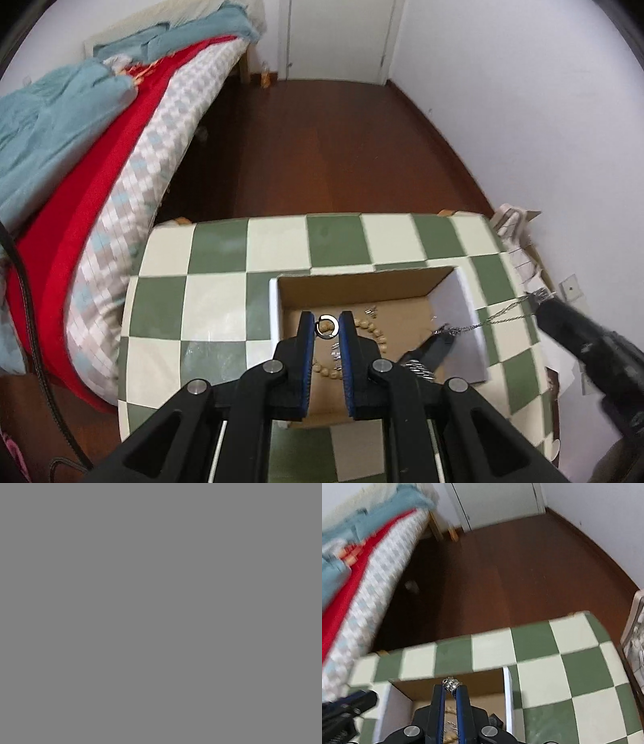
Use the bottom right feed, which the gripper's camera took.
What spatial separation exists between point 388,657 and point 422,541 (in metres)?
2.156

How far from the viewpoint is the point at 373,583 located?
729 millimetres

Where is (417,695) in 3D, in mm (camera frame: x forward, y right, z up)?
(302, -105, -133)

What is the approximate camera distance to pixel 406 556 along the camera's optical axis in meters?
1.008

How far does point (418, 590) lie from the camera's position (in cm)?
148.8

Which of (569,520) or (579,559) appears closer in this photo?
(579,559)

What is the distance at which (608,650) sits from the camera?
0.997ft

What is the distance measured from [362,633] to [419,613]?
2.366 feet

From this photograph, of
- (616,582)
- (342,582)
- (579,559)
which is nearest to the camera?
(342,582)

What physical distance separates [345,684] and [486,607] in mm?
849

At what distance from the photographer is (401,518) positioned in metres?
1.407

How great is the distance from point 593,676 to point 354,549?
1753 millimetres

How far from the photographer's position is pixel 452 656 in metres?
0.379

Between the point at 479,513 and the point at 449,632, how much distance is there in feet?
5.018

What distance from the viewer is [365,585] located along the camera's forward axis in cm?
70.9

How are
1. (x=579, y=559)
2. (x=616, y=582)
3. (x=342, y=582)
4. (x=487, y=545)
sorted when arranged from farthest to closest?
(x=487, y=545)
(x=579, y=559)
(x=616, y=582)
(x=342, y=582)

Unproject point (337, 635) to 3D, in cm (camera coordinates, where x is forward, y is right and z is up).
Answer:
(51.0, -44.4, -5.5)

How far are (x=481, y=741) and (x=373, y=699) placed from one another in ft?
0.543

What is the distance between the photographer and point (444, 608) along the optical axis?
1.237 m

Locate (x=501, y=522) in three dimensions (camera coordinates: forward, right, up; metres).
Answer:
(2.094, 0.230, 0.999)

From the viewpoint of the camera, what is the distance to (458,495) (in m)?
1.858

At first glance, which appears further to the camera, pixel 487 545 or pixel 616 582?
pixel 487 545
